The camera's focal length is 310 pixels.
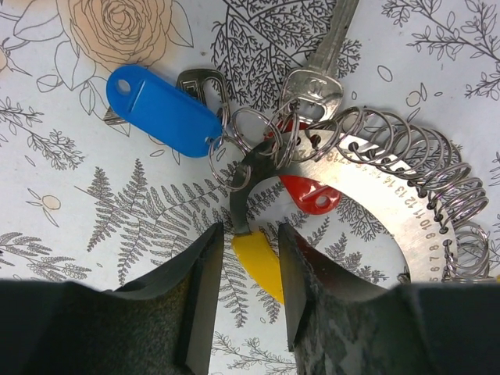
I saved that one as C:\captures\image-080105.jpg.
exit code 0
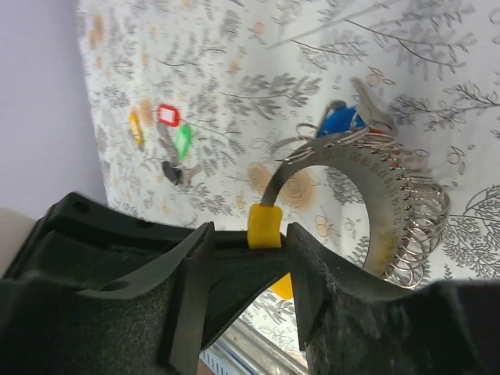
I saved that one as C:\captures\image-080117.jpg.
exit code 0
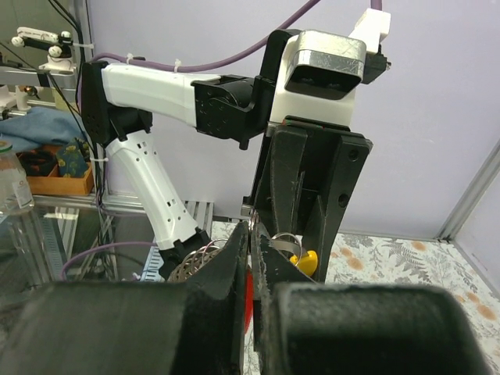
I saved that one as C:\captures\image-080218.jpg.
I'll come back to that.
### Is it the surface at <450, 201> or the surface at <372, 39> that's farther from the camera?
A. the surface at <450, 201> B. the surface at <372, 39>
A

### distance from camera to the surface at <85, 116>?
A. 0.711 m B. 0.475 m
B

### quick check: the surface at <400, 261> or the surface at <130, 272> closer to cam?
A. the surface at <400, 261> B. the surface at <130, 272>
B

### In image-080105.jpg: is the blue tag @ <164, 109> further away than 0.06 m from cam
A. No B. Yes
B

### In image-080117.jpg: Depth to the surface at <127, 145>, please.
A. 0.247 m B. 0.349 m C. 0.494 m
C

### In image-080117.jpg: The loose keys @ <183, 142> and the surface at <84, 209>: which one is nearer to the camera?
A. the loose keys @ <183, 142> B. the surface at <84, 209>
B

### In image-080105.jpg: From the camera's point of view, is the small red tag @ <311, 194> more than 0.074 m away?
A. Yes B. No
A

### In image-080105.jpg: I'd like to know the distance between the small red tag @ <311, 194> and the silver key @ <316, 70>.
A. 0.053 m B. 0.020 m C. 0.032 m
A

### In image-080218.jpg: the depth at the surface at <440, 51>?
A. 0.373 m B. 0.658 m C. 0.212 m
B

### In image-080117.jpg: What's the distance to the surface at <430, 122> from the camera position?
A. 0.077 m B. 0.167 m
B

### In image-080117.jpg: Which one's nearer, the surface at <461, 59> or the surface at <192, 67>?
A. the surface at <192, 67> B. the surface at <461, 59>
B

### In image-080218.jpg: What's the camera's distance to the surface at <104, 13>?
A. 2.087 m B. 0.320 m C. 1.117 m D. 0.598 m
D

